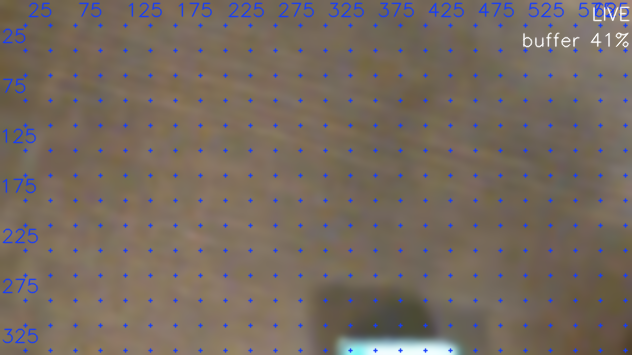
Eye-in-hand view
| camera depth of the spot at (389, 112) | 0.402 m |
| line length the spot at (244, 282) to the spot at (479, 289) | 0.117 m |
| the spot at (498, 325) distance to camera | 0.397 m |
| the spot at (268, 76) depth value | 0.397 m |
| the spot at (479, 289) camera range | 0.398 m |
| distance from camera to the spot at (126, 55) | 0.390 m |
